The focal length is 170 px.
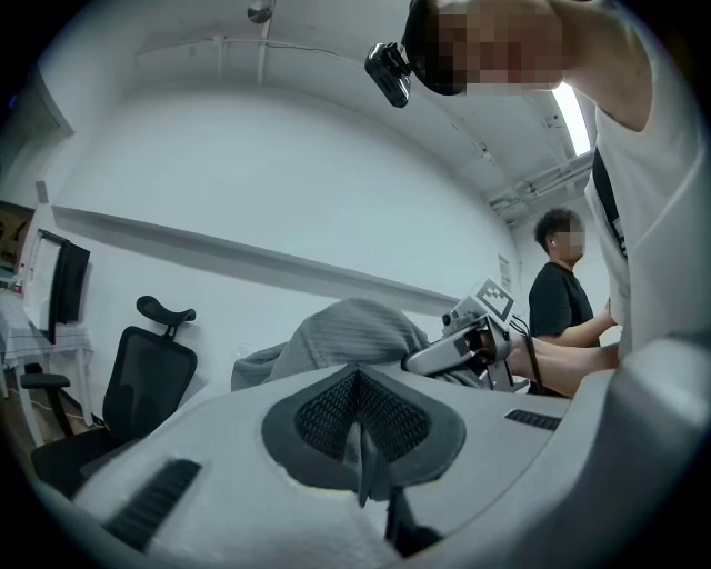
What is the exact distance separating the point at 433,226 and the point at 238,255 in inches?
56.59

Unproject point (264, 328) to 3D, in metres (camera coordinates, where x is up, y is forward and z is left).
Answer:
(-0.250, 0.851, 0.500)

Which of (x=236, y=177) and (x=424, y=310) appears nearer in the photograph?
(x=236, y=177)

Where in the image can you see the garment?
[344,332]

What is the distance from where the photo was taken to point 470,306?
0.20 meters

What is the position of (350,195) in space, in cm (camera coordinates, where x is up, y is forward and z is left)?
(57.4, 101.9, 3.2)

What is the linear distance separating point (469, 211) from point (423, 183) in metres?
0.72

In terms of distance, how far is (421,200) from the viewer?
4.255 ft

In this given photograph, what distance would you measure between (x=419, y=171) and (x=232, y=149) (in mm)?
1524

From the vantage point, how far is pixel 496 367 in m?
0.16

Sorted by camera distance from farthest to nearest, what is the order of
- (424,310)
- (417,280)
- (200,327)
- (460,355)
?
(424,310), (417,280), (200,327), (460,355)

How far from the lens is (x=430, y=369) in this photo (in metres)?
0.16

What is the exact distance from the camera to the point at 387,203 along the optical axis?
3.711 ft

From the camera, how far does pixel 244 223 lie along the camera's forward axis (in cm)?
74.7

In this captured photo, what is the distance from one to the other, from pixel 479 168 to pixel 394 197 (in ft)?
4.74

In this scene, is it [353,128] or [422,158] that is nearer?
[353,128]

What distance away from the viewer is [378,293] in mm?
1152

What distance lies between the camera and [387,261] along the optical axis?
104.1cm
